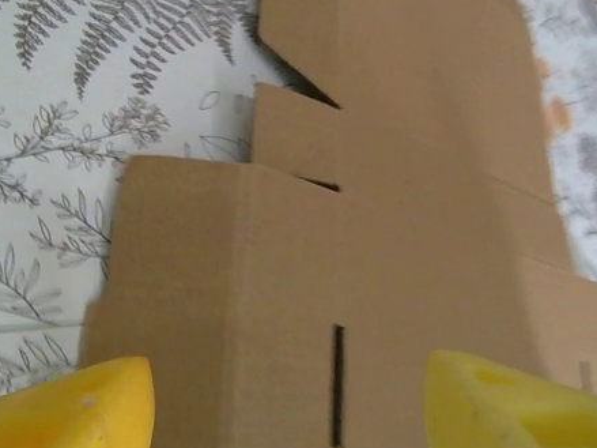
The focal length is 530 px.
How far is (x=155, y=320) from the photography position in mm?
159

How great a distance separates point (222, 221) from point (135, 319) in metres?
0.039

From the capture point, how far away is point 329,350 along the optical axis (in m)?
0.185

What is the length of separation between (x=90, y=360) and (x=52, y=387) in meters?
0.081

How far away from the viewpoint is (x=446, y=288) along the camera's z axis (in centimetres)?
24.0

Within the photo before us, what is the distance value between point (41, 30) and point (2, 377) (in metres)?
0.107

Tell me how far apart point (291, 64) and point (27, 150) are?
11.2 centimetres

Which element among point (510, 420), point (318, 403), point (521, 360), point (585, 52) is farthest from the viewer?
point (585, 52)

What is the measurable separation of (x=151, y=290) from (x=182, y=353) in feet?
0.069

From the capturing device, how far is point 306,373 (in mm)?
176

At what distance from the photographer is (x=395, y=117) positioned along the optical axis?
247 mm

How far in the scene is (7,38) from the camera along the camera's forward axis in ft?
0.517

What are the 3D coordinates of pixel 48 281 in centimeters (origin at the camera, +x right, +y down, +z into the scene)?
(-7.3, 1.7, 15.3)

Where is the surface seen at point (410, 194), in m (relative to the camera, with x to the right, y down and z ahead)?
(0.049, -0.013, 0.237)

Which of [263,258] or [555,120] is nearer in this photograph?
[263,258]

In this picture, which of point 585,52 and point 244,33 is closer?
point 244,33

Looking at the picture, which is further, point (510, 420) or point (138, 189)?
point (138, 189)

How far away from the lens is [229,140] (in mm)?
205

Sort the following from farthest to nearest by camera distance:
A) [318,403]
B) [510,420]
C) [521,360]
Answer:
[521,360] > [318,403] > [510,420]

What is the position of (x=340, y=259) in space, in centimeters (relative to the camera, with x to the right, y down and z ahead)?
(1.5, 1.3, 19.7)

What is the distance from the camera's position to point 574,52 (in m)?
0.476

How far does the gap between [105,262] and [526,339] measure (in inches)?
8.47

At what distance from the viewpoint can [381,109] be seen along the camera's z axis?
0.796ft
